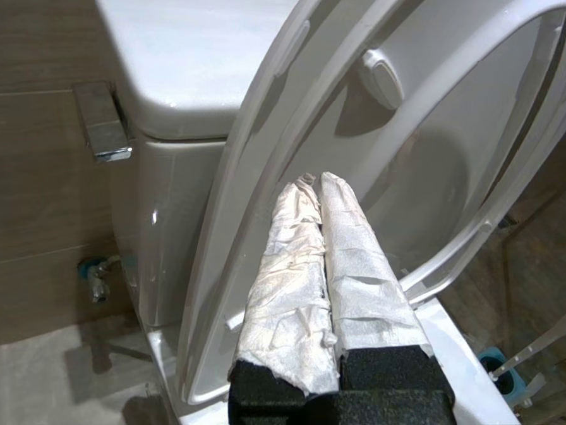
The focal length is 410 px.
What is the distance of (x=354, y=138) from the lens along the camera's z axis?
0.247 metres

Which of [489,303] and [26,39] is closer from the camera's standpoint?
[26,39]

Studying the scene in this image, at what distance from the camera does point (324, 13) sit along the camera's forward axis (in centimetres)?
21.7

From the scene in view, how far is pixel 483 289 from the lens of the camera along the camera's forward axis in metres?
1.118

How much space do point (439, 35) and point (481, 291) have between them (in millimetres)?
1065

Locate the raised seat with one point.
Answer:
(263, 169)

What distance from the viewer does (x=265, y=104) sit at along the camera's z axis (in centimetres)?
25.4

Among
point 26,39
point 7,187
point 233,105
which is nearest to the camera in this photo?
point 233,105

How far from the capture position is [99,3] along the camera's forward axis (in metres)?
0.336

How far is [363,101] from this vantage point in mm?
230

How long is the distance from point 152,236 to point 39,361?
2.348ft

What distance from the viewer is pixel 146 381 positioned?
87.7 cm

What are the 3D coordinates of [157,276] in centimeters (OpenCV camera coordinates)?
(-12.1, 6.2, 39.5)

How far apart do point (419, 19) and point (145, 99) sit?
174 millimetres

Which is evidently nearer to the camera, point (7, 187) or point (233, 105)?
point (233, 105)

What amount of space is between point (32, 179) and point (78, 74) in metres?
0.184

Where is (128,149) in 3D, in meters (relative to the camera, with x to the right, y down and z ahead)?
(-0.116, -0.047, 0.307)

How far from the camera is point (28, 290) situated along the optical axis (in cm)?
76.2
